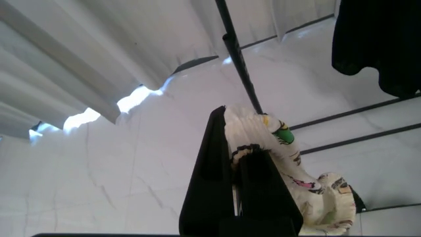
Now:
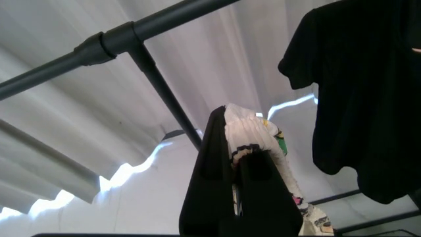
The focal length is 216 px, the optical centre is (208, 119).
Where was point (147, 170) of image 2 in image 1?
[163, 97]
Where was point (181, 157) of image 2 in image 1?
[197, 84]
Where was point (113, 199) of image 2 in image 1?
[133, 122]
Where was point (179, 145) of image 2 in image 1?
[195, 74]
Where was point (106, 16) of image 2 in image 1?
out of view
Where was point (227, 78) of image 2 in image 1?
out of view
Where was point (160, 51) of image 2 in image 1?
out of view
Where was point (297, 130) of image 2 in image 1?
[317, 53]
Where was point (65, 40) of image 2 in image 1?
out of view
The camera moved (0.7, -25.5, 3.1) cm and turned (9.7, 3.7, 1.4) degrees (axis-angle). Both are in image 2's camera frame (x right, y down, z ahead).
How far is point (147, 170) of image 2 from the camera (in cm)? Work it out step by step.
Same point in image 1: (163, 97)
Lens distortion: small
Without the rotation = (163, 97) rotated by (-9.7, -3.7, -1.4) degrees = (148, 135)
Disparity in y = 135 - 170 = -35 px
Pixels from centre = 135 - 119 = 16 px
Depth = (focal length · move down - pixels from centre · move ahead) / disparity = (216 · (-25.5) - 16 · 3.1) / (-35) = (-5508 - 49.6) / (-35) = -5557.6 / (-35) = 158.8 cm
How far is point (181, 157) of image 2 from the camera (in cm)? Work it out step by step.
Same point in image 1: (197, 84)
Lens distortion: small
Without the rotation = (197, 84) rotated by (-9.7, -3.7, -1.4) degrees = (183, 121)
Disparity in y = 121 - 157 = -36 px
Pixels from centre = 121 - 119 = 2 px
Depth = (focal length · move down - pixels from centre · move ahead) / disparity = (216 · (-25.5) - 2 · 3.1) / (-36) = (-5508 - 6.2) / (-36) = -5514.2 / (-36) = 153.2 cm
